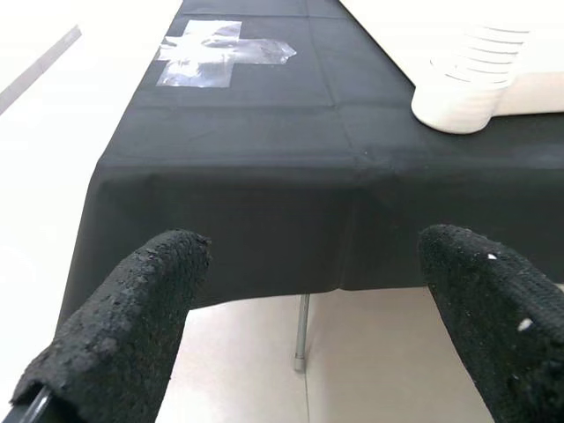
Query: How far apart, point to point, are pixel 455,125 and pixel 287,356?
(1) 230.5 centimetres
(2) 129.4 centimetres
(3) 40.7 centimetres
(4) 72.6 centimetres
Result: 4
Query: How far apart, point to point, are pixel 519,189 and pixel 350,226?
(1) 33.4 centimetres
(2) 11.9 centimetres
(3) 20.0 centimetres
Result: 2
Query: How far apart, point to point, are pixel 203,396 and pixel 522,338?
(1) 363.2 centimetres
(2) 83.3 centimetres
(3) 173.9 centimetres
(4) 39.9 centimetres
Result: 2
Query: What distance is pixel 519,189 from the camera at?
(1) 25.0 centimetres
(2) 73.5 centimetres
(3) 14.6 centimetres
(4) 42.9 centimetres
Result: 1
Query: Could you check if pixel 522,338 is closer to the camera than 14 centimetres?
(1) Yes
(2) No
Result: 1
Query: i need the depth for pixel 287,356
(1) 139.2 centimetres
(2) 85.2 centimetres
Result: 2
